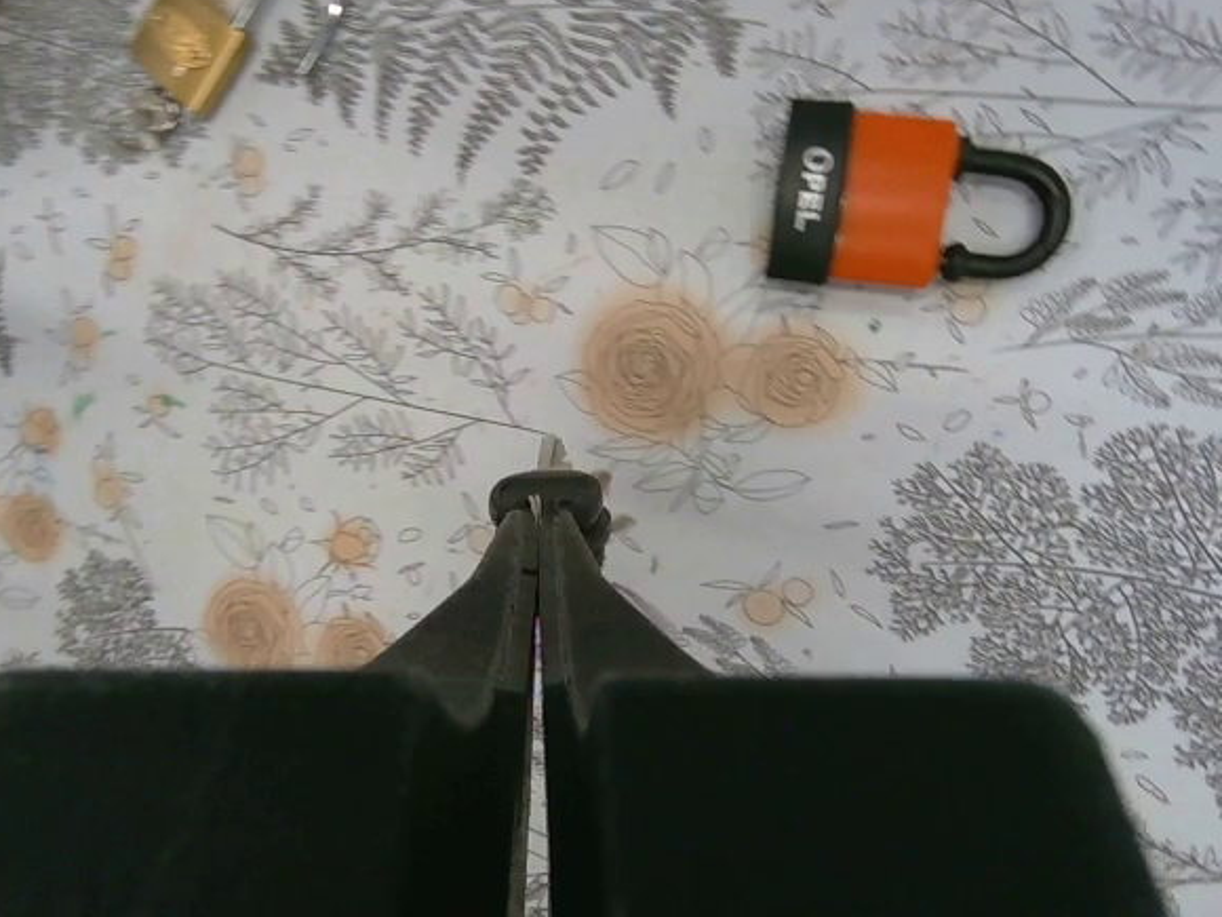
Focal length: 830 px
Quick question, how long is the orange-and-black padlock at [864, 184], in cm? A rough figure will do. 7 cm
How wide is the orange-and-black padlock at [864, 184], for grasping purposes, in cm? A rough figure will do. 4 cm
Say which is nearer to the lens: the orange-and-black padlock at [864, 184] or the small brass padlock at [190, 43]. The orange-and-black padlock
